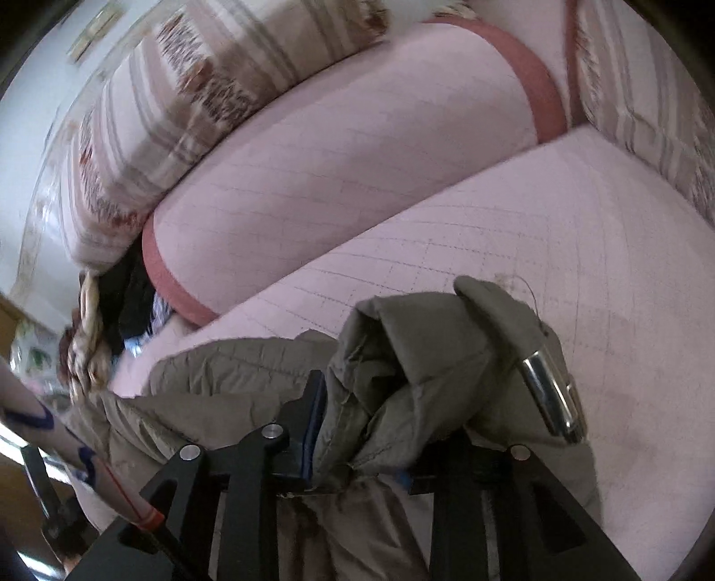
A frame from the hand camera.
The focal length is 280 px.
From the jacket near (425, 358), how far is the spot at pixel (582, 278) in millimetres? 247
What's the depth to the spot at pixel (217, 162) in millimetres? 317
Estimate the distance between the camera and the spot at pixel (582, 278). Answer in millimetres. 198
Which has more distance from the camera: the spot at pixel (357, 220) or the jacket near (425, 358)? spot at pixel (357, 220)
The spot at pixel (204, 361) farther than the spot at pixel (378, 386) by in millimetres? 126
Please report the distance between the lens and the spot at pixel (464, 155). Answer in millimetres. 298
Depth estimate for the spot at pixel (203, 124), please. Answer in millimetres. 274
